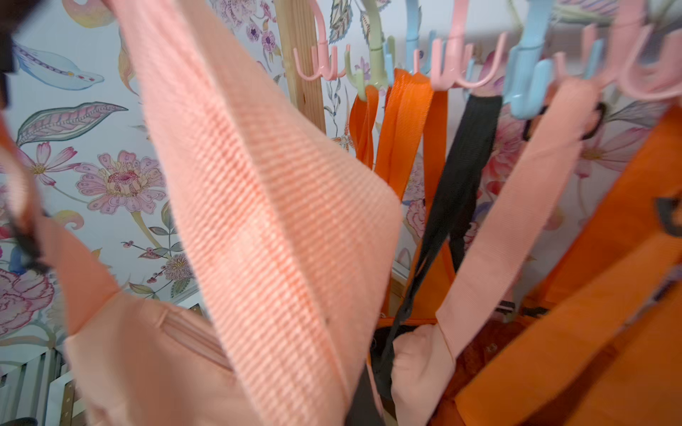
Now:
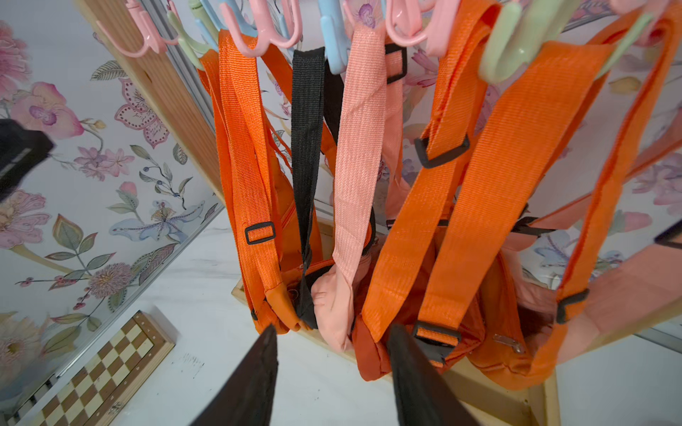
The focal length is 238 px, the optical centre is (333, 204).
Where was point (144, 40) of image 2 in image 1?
[318, 68]
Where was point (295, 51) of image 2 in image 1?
[470, 95]
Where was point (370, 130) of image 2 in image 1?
[549, 183]
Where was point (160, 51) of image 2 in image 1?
[330, 79]
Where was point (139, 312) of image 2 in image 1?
[197, 305]
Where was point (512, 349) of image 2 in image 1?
out of view
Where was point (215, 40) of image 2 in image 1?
[380, 78]
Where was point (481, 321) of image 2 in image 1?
out of view
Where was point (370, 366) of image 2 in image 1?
out of view
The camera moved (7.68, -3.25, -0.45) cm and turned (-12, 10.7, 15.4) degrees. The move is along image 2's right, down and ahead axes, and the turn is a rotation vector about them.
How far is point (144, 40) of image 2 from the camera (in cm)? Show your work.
Match in image 1: (318, 68)
Lens distortion: small, but non-square pixels can throw off triangulation
Estimated depth ≈ 24.3 cm
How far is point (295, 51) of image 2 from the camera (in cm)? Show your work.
Match in image 1: (470, 95)
Lens distortion: small, but non-square pixels can throw off triangulation
Estimated depth ≈ 19.3 cm
